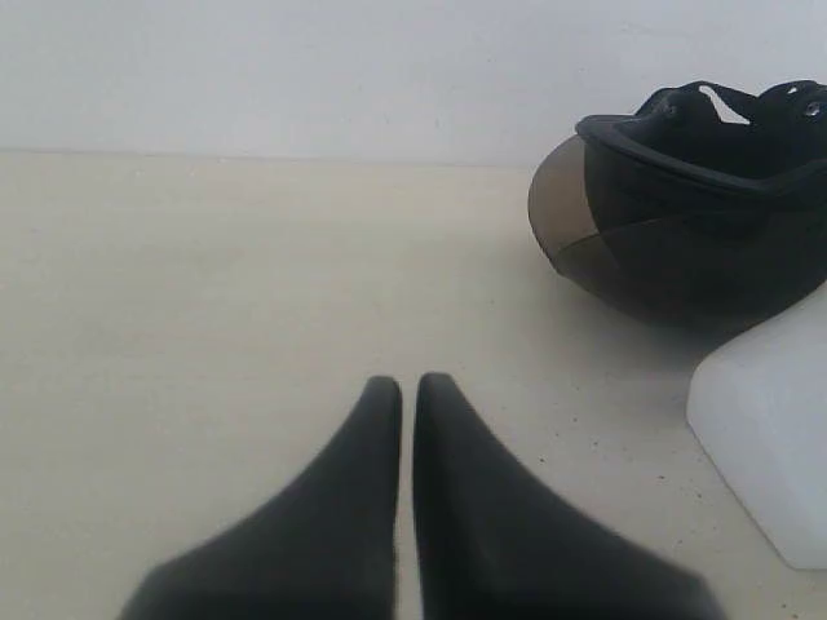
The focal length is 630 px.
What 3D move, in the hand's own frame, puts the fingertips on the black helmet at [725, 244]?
It's 15.9 centimeters to the right, 2.6 centimeters down and 21.3 centimeters forward.

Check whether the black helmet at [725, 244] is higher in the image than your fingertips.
Yes.

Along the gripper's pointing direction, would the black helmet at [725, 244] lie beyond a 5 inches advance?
yes

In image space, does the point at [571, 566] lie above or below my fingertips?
In the picture, the point at [571, 566] is below the fingertips.

